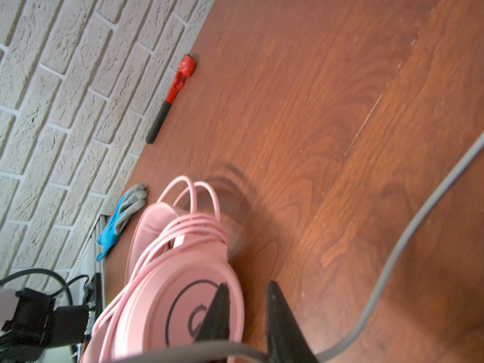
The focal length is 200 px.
Where along the depth axis is the spot at pixel (142, 136), counting from the camera? A rough figure will do. roughly 0.64 meters
Estimate the real-world distance between the pink headphones at pixel (162, 301) and the blue-grey glove at pixel (119, 217). A rough figure will do. roughly 0.36 meters
The spot at pixel (174, 233) is how far from the camera? A rough figure will do. roughly 0.18 meters
Let me know the depth of the spot at pixel (295, 62). A rough figure will do. roughly 0.24 meters
How much distance separates the camera from the pink headphones at pixel (162, 301)? A rough figure will do. roughly 0.14 meters
Estimate depth: the blue-grey glove at pixel (119, 217). A rough figure will do. roughly 0.44 meters
